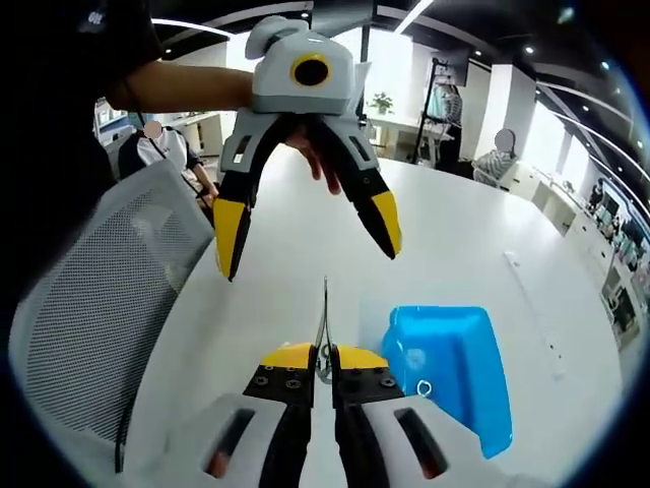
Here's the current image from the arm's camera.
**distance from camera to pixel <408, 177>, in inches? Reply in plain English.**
Pixel <408, 177> appears at a camera distance of 23.1 in.

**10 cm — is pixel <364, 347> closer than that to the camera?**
No.

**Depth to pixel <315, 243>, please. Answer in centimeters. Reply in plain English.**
The z-distance from the camera to pixel <315, 243> is 33.2 cm.

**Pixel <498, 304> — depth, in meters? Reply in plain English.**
Pixel <498, 304> is at a depth of 0.254 m.

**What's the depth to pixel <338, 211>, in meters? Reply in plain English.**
The depth of pixel <338, 211> is 0.405 m.

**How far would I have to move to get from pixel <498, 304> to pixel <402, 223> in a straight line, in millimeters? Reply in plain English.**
Measured point to point, pixel <498, 304> and pixel <402, 223> are 235 mm apart.

